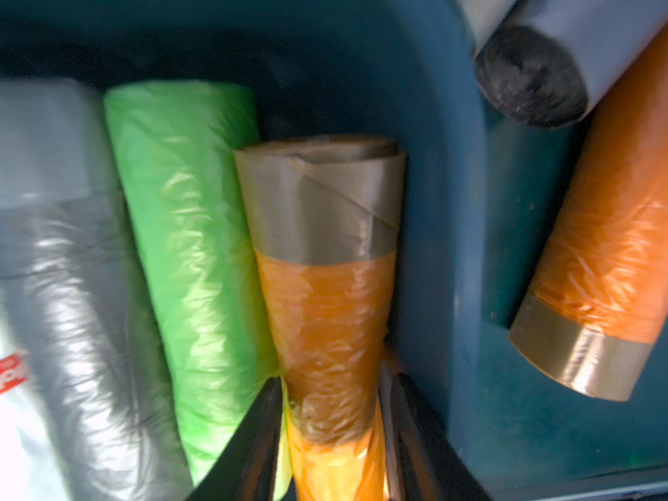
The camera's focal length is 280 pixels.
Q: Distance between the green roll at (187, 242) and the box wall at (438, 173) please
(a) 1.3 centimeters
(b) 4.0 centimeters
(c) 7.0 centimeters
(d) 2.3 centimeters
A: (c)
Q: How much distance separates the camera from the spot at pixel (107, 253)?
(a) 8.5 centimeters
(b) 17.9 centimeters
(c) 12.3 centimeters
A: (a)
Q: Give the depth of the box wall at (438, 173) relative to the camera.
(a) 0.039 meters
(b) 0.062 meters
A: (b)
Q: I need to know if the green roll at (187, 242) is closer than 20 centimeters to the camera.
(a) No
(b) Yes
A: (b)
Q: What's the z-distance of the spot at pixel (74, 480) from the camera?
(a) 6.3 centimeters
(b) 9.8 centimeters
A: (b)
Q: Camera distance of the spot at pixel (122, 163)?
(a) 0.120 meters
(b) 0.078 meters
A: (b)
